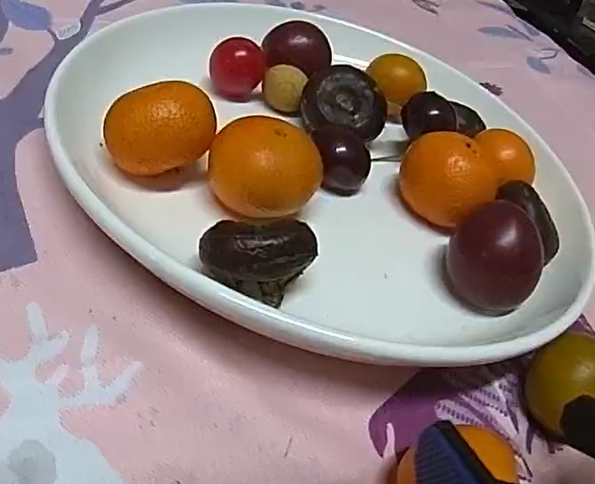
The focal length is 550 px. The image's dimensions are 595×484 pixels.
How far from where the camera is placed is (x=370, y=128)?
26.1cm

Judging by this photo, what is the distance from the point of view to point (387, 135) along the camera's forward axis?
29.0 centimetres

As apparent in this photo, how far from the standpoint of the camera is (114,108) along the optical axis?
19.3 cm

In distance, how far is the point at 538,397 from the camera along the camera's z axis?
17.8 cm

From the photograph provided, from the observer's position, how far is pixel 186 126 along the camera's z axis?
19.5cm

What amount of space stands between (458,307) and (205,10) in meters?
0.21

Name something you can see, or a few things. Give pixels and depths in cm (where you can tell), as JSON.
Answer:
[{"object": "white oval plate", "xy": [110, 198]}, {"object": "yellow-green round fruit", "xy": [573, 381], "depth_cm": 17.1}]

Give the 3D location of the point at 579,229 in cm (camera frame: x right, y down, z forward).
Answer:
(13.6, -0.8, 23.8)

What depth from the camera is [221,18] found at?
0.30 meters

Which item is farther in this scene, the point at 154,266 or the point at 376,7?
the point at 376,7

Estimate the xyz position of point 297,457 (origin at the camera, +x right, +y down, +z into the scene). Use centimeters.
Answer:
(0.1, 6.3, 15.4)

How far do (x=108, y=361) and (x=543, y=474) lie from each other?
0.516 ft

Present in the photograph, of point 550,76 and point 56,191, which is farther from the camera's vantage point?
point 550,76

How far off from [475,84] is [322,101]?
12.0 cm

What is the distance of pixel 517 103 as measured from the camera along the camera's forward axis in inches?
15.18

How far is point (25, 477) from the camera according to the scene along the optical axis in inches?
4.93

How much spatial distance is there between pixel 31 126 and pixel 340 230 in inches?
5.77

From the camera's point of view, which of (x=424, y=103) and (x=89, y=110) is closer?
(x=89, y=110)
